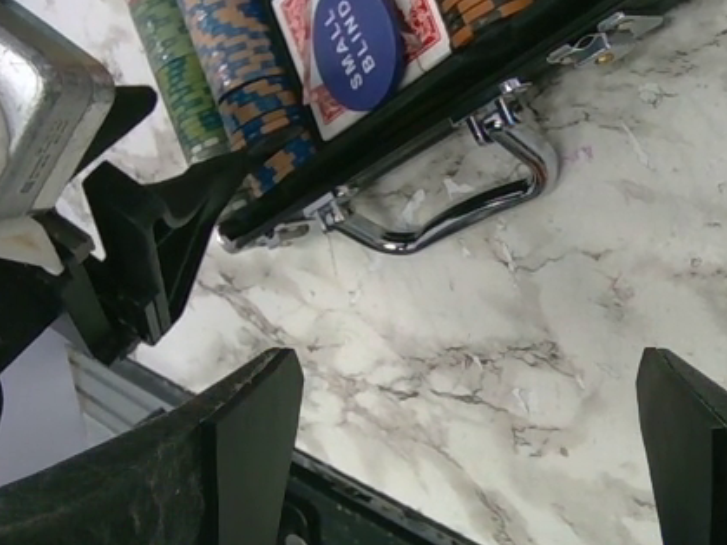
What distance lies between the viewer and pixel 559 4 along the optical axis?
200mm

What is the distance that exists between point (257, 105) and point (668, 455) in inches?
10.07

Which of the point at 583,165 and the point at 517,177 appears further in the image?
the point at 517,177

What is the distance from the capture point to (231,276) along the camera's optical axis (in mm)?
481

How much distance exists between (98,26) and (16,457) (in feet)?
1.400

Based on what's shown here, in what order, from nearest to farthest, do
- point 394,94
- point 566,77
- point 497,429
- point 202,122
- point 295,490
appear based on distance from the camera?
point 566,77, point 394,94, point 497,429, point 202,122, point 295,490

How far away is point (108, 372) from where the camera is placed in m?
0.709

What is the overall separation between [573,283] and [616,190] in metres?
0.043

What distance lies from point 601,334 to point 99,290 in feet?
0.572

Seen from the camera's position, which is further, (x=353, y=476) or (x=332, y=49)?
(x=353, y=476)

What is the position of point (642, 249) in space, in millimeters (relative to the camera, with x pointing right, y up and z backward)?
(95, 8, -246)

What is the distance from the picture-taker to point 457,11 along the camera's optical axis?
222 millimetres

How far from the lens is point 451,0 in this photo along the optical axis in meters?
0.222

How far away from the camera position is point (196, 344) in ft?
1.804

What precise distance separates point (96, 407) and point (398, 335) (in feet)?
1.595

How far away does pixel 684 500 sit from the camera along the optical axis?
10.5 centimetres

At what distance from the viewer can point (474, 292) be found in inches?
12.44

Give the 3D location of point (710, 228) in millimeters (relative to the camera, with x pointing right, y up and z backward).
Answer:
(109, 14, -223)

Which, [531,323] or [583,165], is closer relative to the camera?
[583,165]

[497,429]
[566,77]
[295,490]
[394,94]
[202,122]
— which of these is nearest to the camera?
[566,77]

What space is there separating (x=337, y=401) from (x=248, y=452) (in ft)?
1.010

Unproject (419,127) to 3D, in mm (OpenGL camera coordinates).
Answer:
(20, 51, -266)

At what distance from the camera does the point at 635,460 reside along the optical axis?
271 mm
